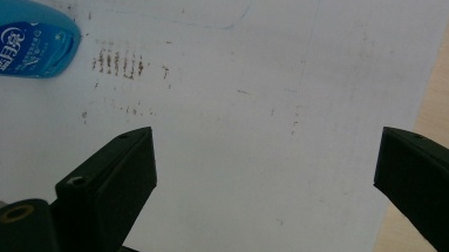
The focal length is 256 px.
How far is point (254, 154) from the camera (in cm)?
29.3
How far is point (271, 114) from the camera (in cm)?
28.4
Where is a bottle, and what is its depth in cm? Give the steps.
Location: (30, 44)
Edge pixels: (37, 2), (37, 77)
Size in the image = 77 - 2 = 75 px
True size: about 8.4 cm
Distance = focal length * true size / size in the image = 256 * 8.4 / 75 = 28.7 cm
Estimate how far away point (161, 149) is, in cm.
31.6
